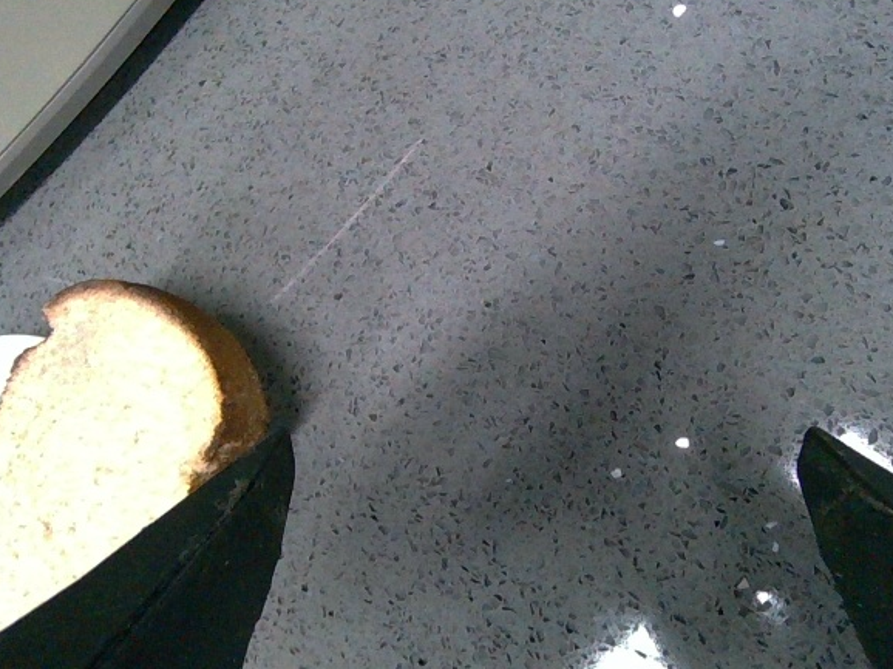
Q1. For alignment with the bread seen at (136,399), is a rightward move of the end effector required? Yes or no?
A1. No

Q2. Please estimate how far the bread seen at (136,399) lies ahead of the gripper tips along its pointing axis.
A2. Roughly 6.6 cm ahead of the tips.

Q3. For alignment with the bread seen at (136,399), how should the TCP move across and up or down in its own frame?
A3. It's 11.1 cm to the left and 4.5 cm down in the gripper's frame.

